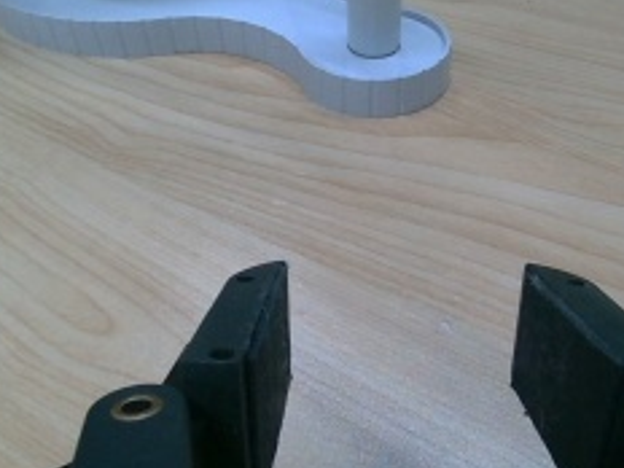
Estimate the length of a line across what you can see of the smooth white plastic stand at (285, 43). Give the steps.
Actual span ≈ 17.2 cm
Endpoints: (36, 43), (450, 43)
Span in pixels = 450 - 36 = 414 px
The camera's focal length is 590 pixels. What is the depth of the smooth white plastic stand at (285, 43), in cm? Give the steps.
Distance from the camera = focal length * actual span / span in pixels = 590 * 17.2 / 414 = 24.5 cm
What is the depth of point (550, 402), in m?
0.09
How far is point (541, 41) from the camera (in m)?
0.25
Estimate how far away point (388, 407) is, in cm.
13.6
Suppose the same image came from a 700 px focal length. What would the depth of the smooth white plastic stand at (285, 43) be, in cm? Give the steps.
Distance from the camera = focal length * actual span / span in pixels = 700 * 17.2 / 414 = 29.1 cm
